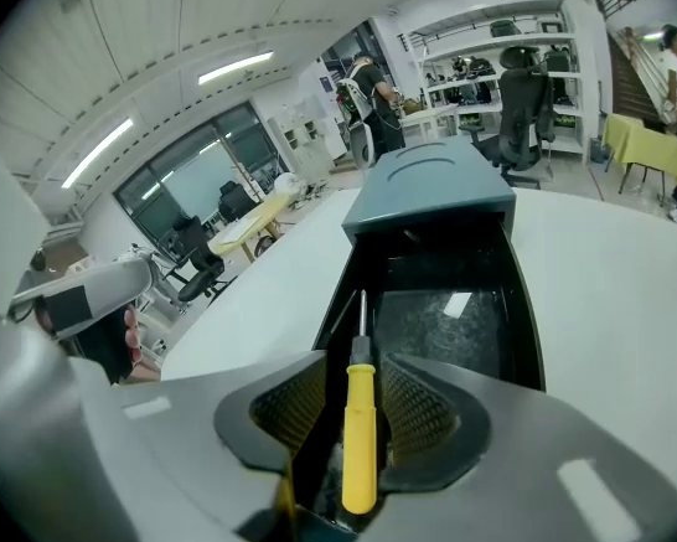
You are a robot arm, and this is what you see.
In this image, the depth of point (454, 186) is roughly 13.7 cm.
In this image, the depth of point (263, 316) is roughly 26.1 cm.
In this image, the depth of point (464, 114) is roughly 198.6 cm.
